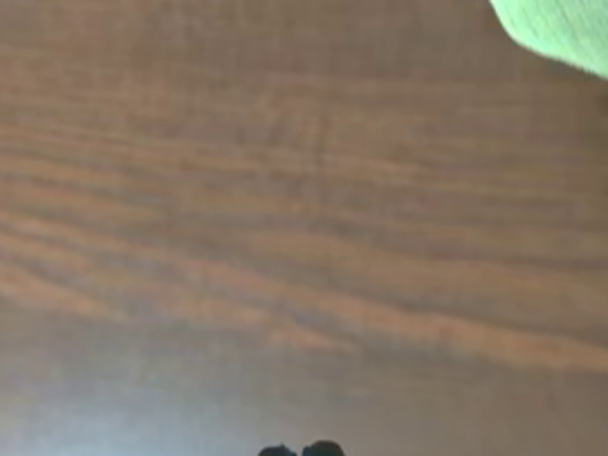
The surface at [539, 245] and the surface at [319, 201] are 10 cm apart.
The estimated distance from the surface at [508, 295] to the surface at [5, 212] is 24 cm.
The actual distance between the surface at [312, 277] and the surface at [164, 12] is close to 15 cm.
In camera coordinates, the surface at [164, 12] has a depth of 37 cm.
